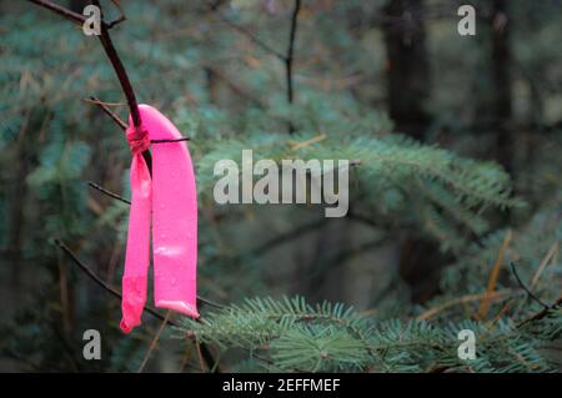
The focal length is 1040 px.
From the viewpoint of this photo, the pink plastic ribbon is 731 mm away.
